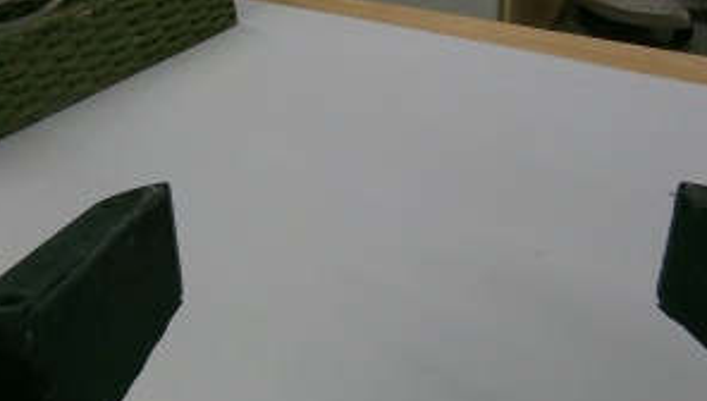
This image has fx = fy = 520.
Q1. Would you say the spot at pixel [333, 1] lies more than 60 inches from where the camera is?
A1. No.

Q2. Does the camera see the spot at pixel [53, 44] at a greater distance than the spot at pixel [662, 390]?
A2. Yes.

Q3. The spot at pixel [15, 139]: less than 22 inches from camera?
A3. Yes.

